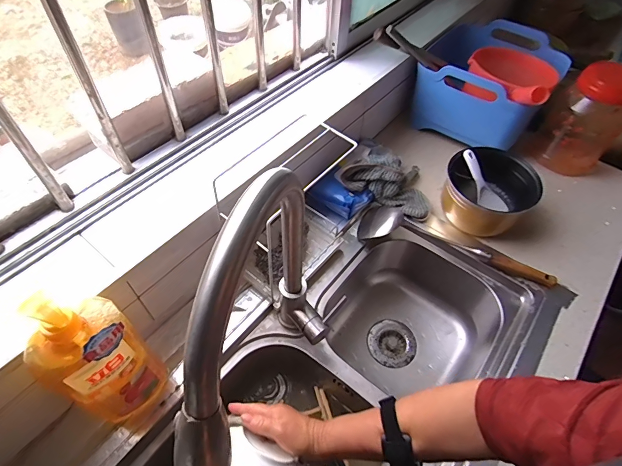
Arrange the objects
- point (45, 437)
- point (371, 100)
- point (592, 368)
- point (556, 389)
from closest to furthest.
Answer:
point (556, 389)
point (45, 437)
point (371, 100)
point (592, 368)

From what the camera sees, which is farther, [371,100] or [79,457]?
[371,100]

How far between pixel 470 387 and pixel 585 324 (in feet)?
1.34

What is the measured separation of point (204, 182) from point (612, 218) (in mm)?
871

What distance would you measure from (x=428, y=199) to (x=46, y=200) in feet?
2.36

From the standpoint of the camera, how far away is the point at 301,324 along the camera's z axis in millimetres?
632

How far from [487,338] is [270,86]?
2.324ft

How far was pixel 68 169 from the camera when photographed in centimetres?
67.3

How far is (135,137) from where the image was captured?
2.141ft

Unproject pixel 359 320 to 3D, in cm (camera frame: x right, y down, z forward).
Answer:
(11.4, 20.5, 89.0)

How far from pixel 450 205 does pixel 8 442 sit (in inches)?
36.52

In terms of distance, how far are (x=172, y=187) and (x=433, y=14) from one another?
101.3 centimetres

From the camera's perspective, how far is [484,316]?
811 mm

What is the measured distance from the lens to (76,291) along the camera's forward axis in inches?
19.42

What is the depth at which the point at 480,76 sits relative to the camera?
831mm

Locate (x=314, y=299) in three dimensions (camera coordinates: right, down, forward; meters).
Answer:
(0.007, 0.130, 0.750)

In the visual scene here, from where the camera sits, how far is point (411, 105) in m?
0.99

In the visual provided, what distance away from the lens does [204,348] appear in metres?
0.27

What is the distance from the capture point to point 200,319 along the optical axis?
26.4 cm

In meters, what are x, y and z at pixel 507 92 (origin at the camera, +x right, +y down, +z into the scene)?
(0.417, -0.297, 0.806)

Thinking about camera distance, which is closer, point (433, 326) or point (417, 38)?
point (433, 326)

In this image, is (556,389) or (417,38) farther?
(417,38)

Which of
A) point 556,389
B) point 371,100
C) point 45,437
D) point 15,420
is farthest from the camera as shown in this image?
point 371,100
